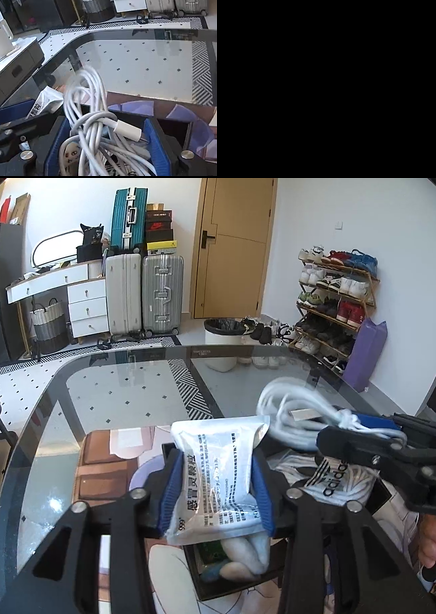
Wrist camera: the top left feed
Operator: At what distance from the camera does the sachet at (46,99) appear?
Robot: 18.0 cm from the camera.
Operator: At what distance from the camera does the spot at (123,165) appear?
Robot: 11.7 cm from the camera.
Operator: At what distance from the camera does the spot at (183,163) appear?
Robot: 7.3 cm from the camera.
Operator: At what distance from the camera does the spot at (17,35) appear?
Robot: 264.6 cm from the camera.
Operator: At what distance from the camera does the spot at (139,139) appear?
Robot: 10.5 cm from the camera.
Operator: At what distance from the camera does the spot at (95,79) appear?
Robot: 13.4 cm from the camera.
